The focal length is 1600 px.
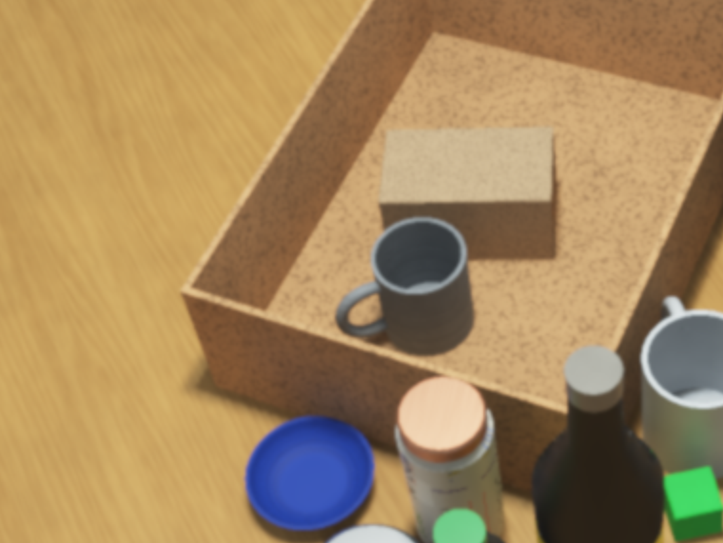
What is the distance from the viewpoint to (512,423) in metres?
1.059

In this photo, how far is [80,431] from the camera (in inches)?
47.56

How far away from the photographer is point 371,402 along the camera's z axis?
112.5 cm

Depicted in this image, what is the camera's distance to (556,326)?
1.202m

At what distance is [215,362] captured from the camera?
118.5cm

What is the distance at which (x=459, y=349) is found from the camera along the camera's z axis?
1202 mm

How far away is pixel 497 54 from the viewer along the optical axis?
1.385 m

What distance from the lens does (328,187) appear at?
1.295 metres

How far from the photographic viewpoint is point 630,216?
49.48 inches
